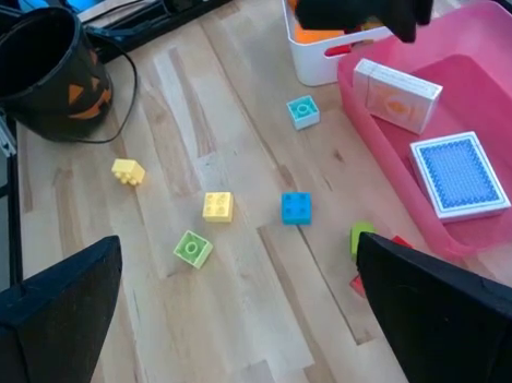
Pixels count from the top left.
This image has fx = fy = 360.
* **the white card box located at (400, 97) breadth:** 2.4 inches
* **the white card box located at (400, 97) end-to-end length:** 3.6 inches
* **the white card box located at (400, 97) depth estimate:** 15.4 inches
